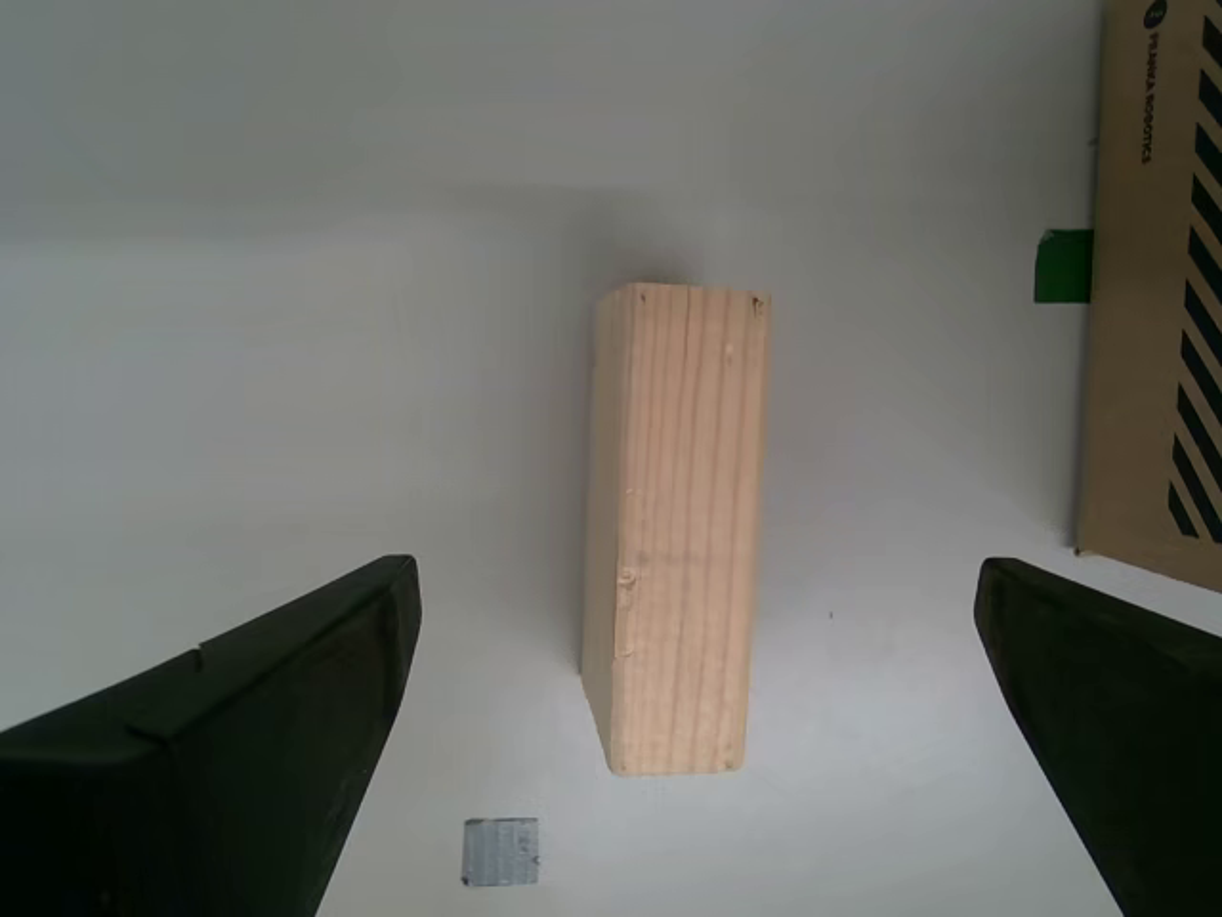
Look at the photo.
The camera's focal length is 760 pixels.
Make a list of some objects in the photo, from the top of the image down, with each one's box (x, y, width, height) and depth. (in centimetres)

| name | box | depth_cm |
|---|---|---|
| brown cardboard box | [1077, 0, 145, 590] | 24.0 |
| green tape piece | [1035, 229, 59, 75] | 26.1 |
| wooden block | [582, 285, 187, 491] | 18.2 |
| gray tape piece | [462, 818, 76, 68] | 25.3 |

